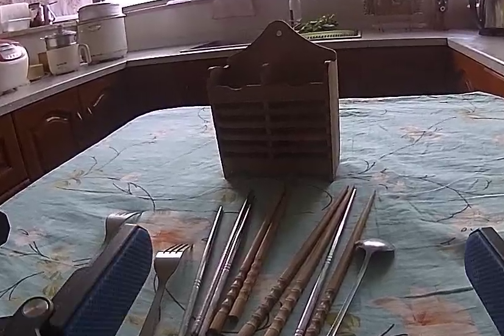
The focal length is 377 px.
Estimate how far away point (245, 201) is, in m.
0.397
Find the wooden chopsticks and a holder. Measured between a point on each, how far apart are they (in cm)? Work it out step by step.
Wooden chopsticks: pixel (287, 277), depth ≈ 27.2 cm
Holder: pixel (276, 116), depth ≈ 43.0 cm
Gap across the image ≈ 12.7 cm
Depth gap = 43.0 − 27.2 = 15.8 cm
Distance = √(gap across the image² + depth gap²) = √(12.7² + 15.8²) = 20.3 cm
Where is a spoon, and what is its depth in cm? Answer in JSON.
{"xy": [337, 322], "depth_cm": 22.6}
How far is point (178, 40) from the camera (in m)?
2.119
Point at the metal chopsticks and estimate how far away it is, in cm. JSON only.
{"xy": [197, 282], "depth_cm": 27.4}
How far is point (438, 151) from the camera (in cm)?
48.4
